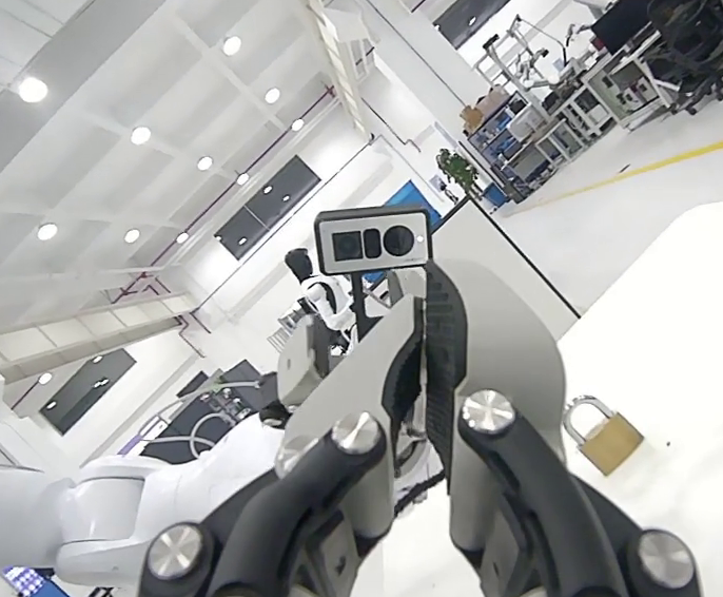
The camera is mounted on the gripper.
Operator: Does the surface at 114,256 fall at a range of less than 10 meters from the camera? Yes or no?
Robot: yes
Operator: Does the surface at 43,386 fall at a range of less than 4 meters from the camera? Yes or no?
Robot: no
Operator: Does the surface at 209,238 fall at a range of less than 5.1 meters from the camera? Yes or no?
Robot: no
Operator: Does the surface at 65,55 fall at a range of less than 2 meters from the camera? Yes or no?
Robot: no
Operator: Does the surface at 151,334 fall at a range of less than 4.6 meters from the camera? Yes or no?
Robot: no
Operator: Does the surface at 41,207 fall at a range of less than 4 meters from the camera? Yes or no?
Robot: no
